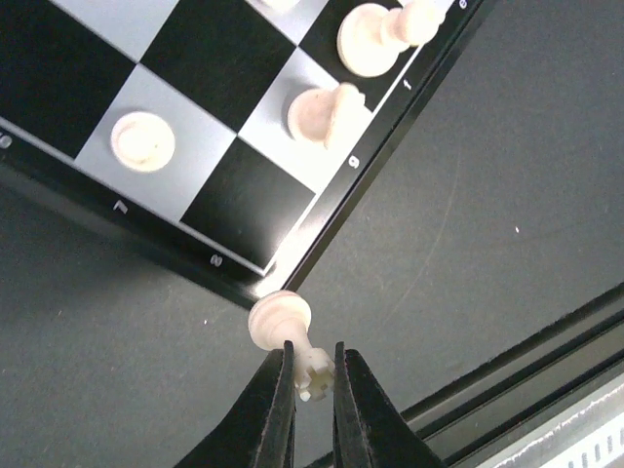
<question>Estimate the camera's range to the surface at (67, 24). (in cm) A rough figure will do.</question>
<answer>9cm</answer>
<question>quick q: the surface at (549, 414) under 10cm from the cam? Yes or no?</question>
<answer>no</answer>
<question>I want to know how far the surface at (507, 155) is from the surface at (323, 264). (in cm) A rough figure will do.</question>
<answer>9cm</answer>
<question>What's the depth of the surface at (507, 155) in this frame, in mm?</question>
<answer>167mm</answer>
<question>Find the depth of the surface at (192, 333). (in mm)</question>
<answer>141mm</answer>
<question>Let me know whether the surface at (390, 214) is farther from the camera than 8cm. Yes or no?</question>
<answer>yes</answer>
